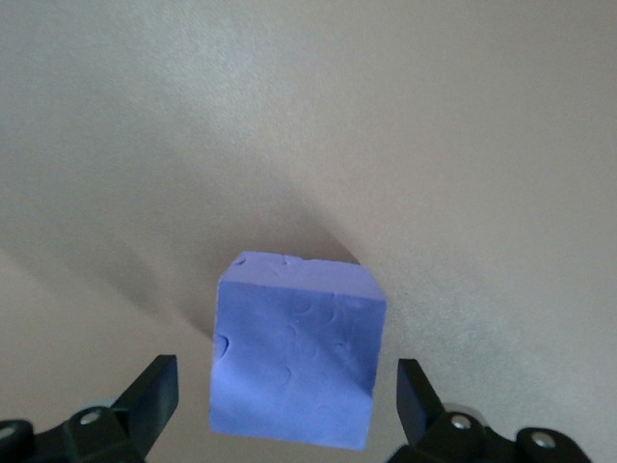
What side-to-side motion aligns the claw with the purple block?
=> right: 0.6 centimeters
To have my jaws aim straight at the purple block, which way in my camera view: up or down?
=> up
